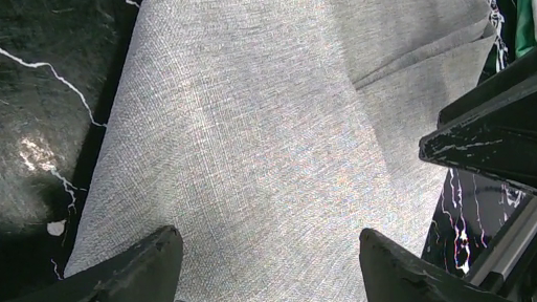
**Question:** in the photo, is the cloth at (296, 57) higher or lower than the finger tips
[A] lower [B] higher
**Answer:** B

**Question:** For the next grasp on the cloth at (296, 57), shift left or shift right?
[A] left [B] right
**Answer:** B

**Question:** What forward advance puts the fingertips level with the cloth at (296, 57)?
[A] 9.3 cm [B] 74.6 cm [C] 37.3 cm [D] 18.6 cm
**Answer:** A

